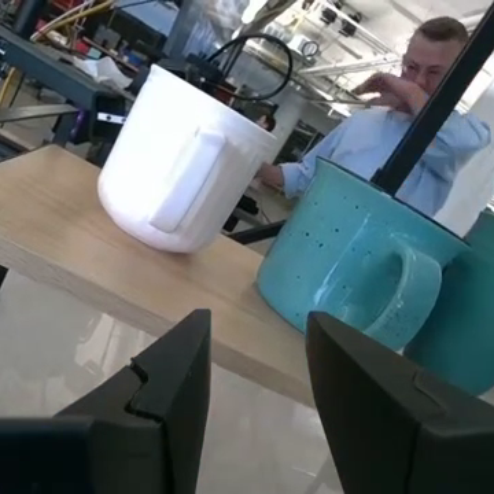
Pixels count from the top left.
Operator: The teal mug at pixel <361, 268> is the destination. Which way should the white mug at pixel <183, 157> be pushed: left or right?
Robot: right
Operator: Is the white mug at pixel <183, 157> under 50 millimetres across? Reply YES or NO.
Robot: NO
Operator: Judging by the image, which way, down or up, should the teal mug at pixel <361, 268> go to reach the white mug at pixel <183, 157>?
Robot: up
